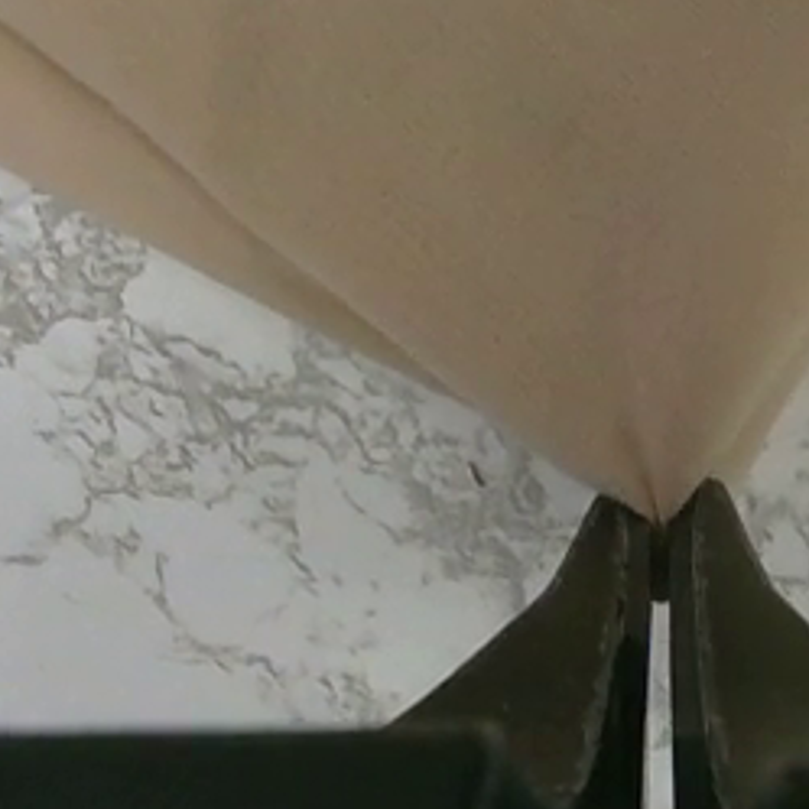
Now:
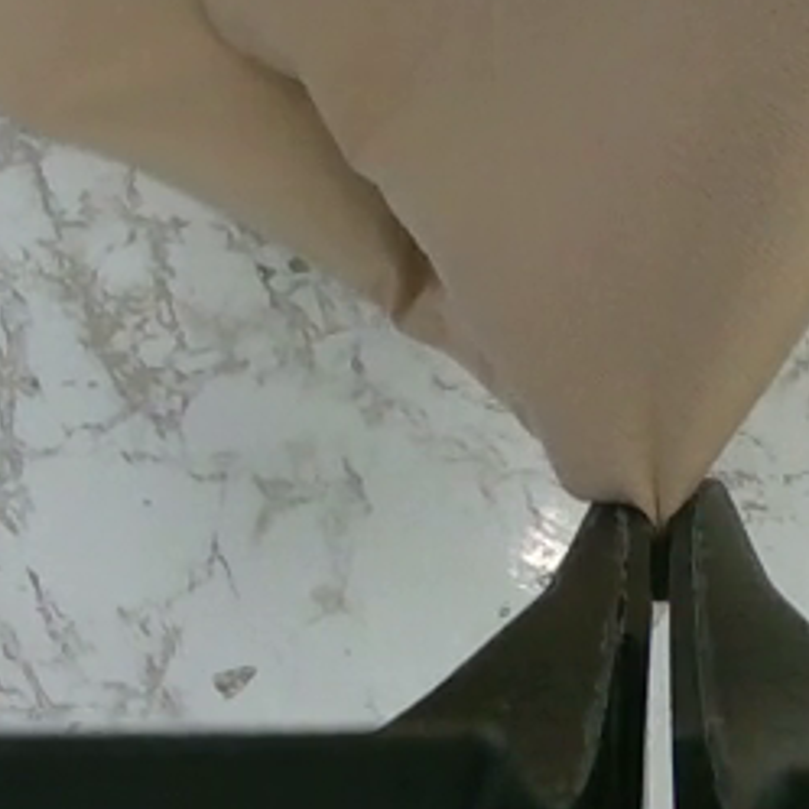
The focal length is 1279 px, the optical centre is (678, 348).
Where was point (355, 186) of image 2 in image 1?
out of view
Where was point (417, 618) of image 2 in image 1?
out of view
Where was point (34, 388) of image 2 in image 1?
out of view
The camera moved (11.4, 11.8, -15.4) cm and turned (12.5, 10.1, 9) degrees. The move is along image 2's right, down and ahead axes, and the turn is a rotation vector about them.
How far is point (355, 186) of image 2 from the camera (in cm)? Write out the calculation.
In image 1: out of view, so can't triangulate
Estimated depth ≈ 29.5 cm
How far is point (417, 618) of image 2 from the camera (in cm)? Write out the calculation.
In image 1: out of view, so can't triangulate
Estimated depth ≈ 31.2 cm
